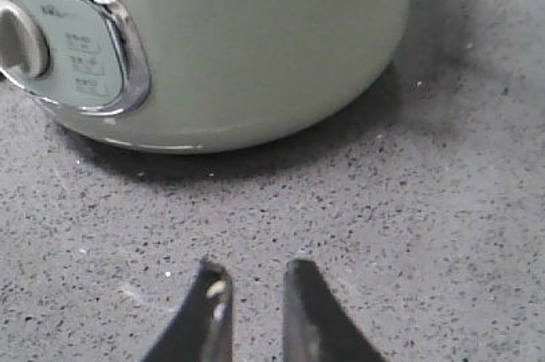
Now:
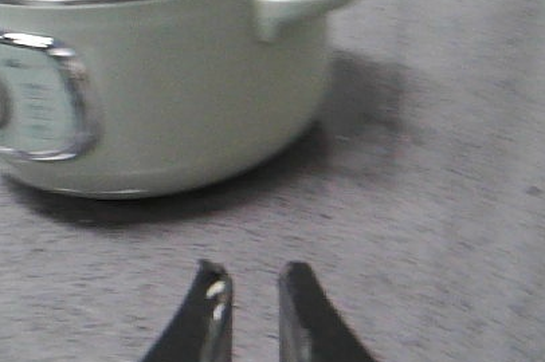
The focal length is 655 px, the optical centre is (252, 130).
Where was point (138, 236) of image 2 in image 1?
[196, 196]
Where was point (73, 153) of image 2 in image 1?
[121, 109]
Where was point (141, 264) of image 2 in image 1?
[200, 230]
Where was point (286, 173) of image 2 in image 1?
[356, 125]
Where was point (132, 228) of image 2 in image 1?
[189, 186]
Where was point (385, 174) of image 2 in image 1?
[468, 131]
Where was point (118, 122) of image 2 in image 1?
[176, 80]
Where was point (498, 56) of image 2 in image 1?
out of view
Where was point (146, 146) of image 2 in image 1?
[206, 105]
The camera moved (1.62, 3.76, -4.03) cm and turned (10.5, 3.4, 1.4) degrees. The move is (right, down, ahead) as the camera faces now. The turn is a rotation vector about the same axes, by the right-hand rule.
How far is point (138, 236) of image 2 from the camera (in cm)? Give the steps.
Match in image 1: (196, 196)
Lens distortion: small
With the camera's turn undone = (196, 196) rotated by (-10.5, -3.4, -1.4) degrees = (157, 324)
Shift in y = 324 - 236 = 88 px
Pixels from centre = 324 - 130 = 194 px
Depth = (focal length * move down - pixels from centre * move ahead) / shift = (655 * 3.76 - 194 * (-4.03)) / 88 = (2462.8 - (-781.82)) / 88 = 3244.62 / 88 = 36.9 cm
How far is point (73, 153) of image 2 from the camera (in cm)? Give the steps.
Match in image 1: (121, 109)
Lens distortion: small
With the camera's turn undone = (121, 109) rotated by (-10.5, -3.4, -1.4) degrees = (79, 234)
Shift in y = 234 - 153 = 81 px
Pixels from centre = 234 - 130 = 104 px
Depth = (focal length * move down - pixels from centre * move ahead) / shift = (655 * 3.76 - 104 * (-4.03)) / 81 = (2462.8 - (-419.12)) / 81 = 2881.92 / 81 = 35.6 cm
